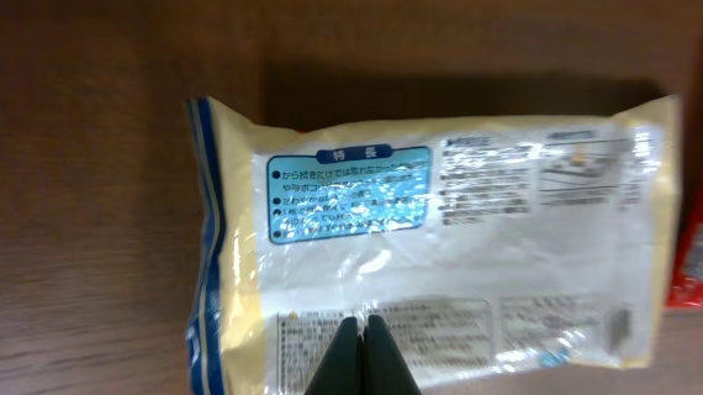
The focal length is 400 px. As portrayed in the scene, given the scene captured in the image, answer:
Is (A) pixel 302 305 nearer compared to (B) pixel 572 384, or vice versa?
(A) pixel 302 305

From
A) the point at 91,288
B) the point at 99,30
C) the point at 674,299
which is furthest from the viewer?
the point at 674,299

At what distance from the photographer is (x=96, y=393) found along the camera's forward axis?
189mm

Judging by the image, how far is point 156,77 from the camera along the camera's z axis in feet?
0.50

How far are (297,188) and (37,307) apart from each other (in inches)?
5.07

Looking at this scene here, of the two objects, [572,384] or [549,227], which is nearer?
[549,227]

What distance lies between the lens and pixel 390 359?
0.07m

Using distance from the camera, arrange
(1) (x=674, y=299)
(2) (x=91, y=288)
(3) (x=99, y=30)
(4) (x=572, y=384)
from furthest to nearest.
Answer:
1. (4) (x=572, y=384)
2. (1) (x=674, y=299)
3. (2) (x=91, y=288)
4. (3) (x=99, y=30)

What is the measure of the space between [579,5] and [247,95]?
0.15 m

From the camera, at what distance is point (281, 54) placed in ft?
0.52

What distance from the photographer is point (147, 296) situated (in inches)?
7.05

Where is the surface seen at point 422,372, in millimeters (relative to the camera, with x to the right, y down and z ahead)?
(28, 69, 157)

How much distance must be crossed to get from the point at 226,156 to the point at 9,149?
89 mm

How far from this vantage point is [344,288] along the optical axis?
15.5 centimetres

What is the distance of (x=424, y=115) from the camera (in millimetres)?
176

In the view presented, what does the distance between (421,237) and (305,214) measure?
0.151ft

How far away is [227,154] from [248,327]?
0.221ft

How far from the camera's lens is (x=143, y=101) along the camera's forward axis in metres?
0.15

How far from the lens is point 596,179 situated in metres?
0.16

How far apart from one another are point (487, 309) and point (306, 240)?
0.08 metres

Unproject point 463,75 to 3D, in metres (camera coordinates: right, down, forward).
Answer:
(0.049, -0.053, 0.173)

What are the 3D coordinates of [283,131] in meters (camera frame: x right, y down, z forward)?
(-0.023, -0.023, 0.138)

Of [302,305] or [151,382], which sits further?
[151,382]
